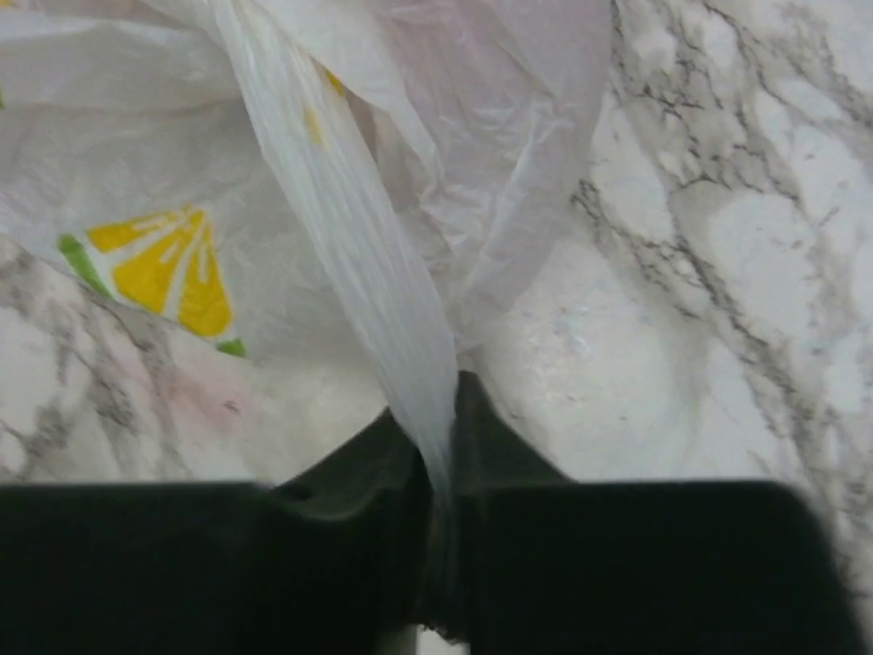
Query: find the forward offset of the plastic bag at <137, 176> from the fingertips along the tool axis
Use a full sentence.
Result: To be level with the plastic bag at <137, 176>, the gripper must still advance 2.4 in.
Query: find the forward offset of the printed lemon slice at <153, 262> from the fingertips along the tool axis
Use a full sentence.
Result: To be level with the printed lemon slice at <153, 262>, the gripper must still advance 1.8 in.
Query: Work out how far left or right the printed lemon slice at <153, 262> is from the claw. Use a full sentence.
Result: Seen from the wrist camera, the printed lemon slice at <153, 262> is offset from the fingertips by 3.6 in left.
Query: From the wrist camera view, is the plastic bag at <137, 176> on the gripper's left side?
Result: Yep
